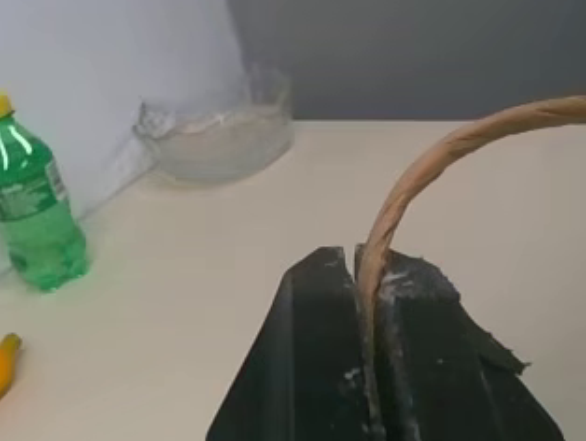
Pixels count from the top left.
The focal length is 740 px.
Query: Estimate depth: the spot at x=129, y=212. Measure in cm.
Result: Close to 70.0 cm.
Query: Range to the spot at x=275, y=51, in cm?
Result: The depth is 88.2 cm.
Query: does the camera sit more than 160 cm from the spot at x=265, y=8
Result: No
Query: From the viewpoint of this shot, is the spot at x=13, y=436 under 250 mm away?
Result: No
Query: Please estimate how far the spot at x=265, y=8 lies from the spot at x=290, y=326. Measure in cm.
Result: That's roughly 82.6 cm.
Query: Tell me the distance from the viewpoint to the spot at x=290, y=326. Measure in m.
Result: That's 0.074 m.
